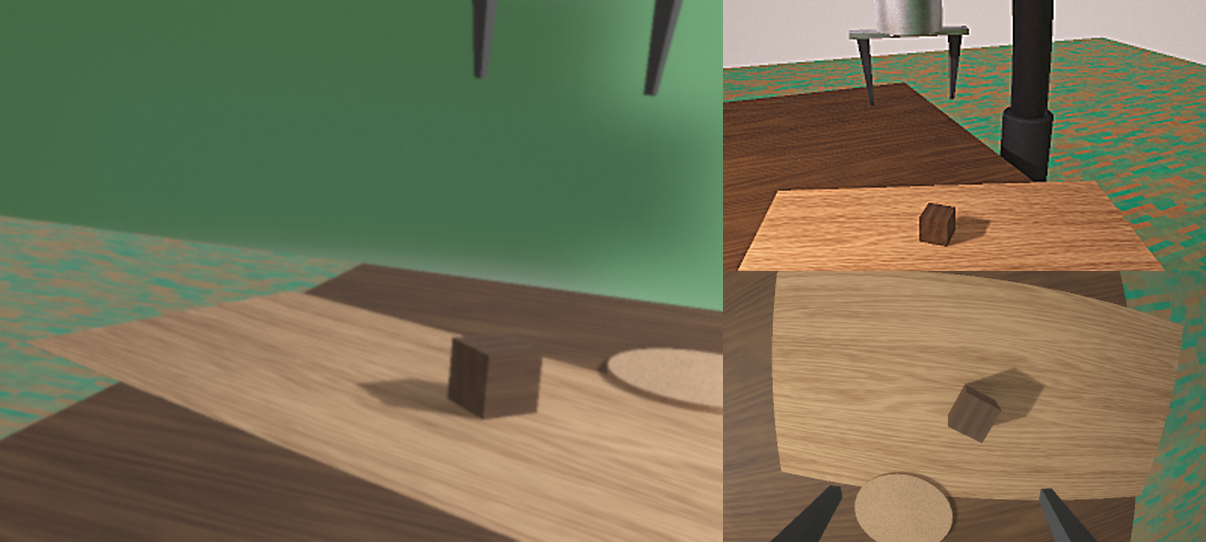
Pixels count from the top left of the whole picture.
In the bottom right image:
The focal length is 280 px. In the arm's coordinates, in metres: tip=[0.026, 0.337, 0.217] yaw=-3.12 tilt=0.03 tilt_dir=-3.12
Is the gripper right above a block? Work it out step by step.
Block: at (973, 413)
Going straight down, the gripper lands at: (944, 395)
Gap right in the picture: about 0.022 m
Gap up in the picture: about -0.007 m
Picture right, in the arm's axes = (cos(yaw), sin(yaw)) = (cos(-3.12), sin(-3.12)) = (-1.000, -0.022)
Picture up, in the arm's axes = (-sin(yaw), cos(yaw)) = (0.022, -1.000)
Move = gap right * picture right + gap up * picture up = 0.022 * (-1.000, -0.022) + (-0.007) * (0.022, -1.000) = (-0.022, 0.007) m
Target = tip + move = (0.026, 0.337) + (-0.022, 0.007) = (0.004, 0.344) m
Length of the move = sqrt((-0.022)^2 + 0.007^2) = 0.023 m
Lined up (within 0.02 m)? 0.023 >= 0.02, so no
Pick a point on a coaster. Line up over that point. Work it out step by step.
Coaster: at (903, 512)
Going straight down, the gripper lands at: (944, 395)
Gap right in the picture: about -0.045 m
Gap up in the picture: about -0.121 m
Picture right, in the arm's axes = (cos(yaw), sin(yaw)) = (cos(-3.12), sin(-3.12)) = (-1.000, -0.022)
Picture up, in the arm's axes = (-sin(yaw), cos(yaw)) = (0.022, -1.000)
Move = gap right * picture right + gap up * picture up = -0.045 * (-1.000, -0.022) + (-0.121) * (0.022, -1.000) = (0.042, 0.122) m
Target = tip + move = (0.026, 0.337) + (0.042, 0.122) = (0.068, 0.459) m
Length of the move = sqrt(0.042^2 + 0.122^2) = 0.129 m
Lined up already (within 0.02 m)? 0.129 >= 0.02, so no
